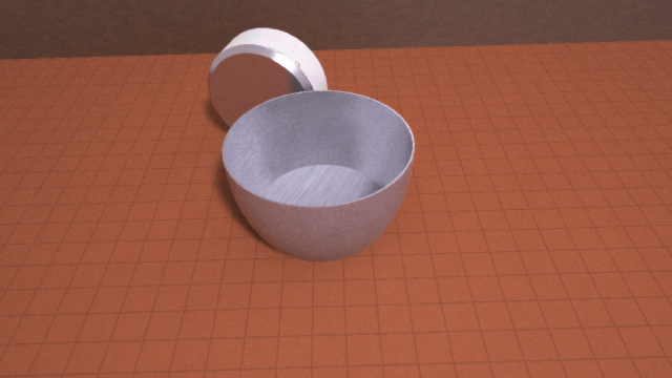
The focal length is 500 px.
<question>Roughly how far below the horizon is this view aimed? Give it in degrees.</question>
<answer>42°.</answer>
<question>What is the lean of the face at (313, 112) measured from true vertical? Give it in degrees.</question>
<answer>5°.</answer>
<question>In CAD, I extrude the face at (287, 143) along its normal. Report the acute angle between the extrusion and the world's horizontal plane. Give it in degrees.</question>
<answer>15°.</answer>
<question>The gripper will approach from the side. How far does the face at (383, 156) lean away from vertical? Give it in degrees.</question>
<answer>15°.</answer>
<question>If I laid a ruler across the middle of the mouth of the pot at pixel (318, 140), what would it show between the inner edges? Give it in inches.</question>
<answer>4.4 inches.</answer>
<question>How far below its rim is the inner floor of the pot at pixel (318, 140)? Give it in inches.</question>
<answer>2.2 inches.</answer>
